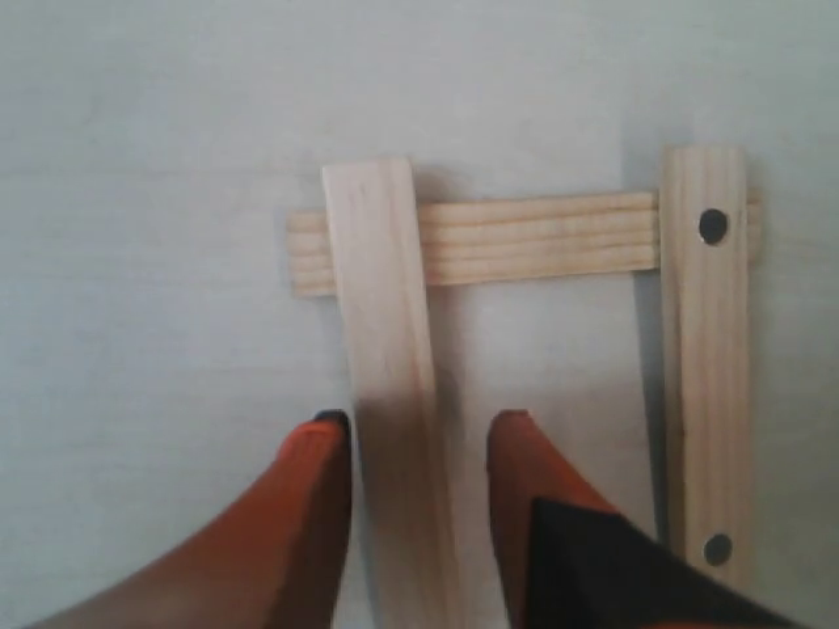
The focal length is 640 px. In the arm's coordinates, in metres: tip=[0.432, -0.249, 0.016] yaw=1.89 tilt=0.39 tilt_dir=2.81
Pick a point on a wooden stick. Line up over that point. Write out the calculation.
Wooden stick: at (371, 206)
Where the gripper would land: (427, 457)
Gap right in the picture: about -0.010 m
Gap up in the picture: about 0.046 m
Picture right, in the arm's axes = (cos(yaw), sin(yaw)) = (cos(1.89), sin(1.89)) = (-0.314, 0.949)
Picture up, in the arm's axes = (-sin(yaw), cos(yaw)) = (-0.949, -0.314)
Move = gap right * picture right + gap up * picture up = -0.010 * (-0.314, 0.949) + 0.046 * (-0.949, -0.314) = (-0.041, -0.024) m
Target = tip + move = (0.432, -0.249) + (-0.041, -0.024) = (0.391, -0.273) m
Distance to move = sqrt((-0.041)^2 + (-0.024)^2) = 0.048 m
Lined up already (within 0.02 m)? 0.048 >= 0.02, so no
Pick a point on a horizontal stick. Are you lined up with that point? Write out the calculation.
Horizontal stick: at (479, 241)
Where the gripper would land: (427, 457)
Gap right in the picture: about 0.013 m
Gap up in the picture: about 0.040 m
Picture right, in the arm's axes = (cos(yaw), sin(yaw)) = (cos(1.89), sin(1.89)) = (-0.314, 0.949)
Picture up, in the arm's axes = (-sin(yaw), cos(yaw)) = (-0.949, -0.314)
Move = gap right * picture right + gap up * picture up = 0.013 * (-0.314, 0.949) + 0.040 * (-0.949, -0.314) = (-0.042, 0.000) m
Target = tip + move = (0.432, -0.249) + (-0.042, 0.000) = (0.390, -0.249) m
Distance to move = sqrt((-0.042)^2 + 0.000^2) = 0.042 m
Lined up (within 0.02 m)? 0.042 >= 0.02, so no
